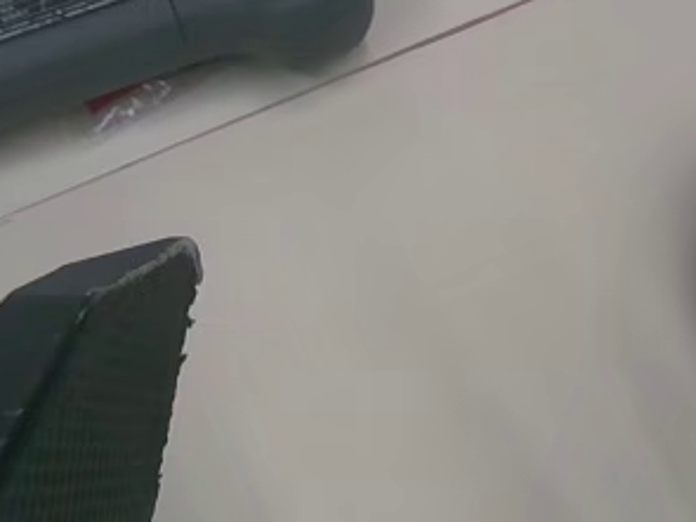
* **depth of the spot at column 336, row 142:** 26 centimetres
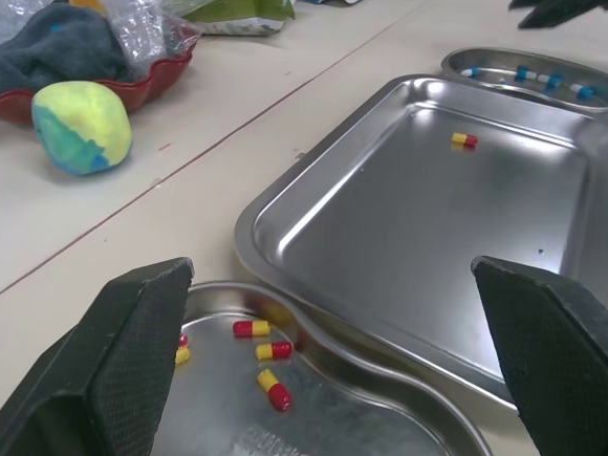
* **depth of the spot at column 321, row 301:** 21 centimetres
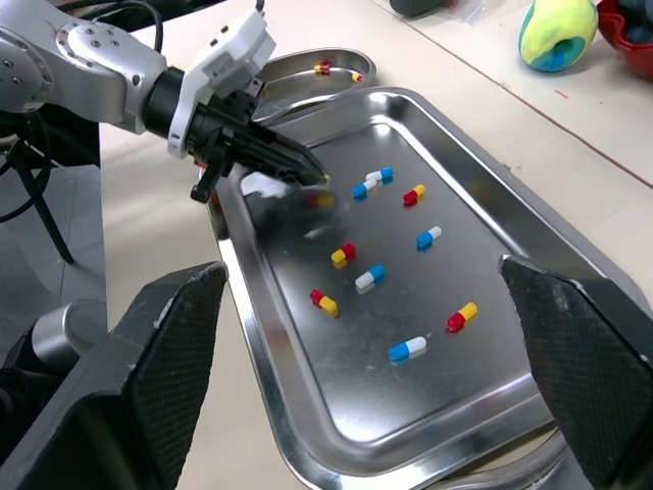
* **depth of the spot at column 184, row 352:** 7 centimetres
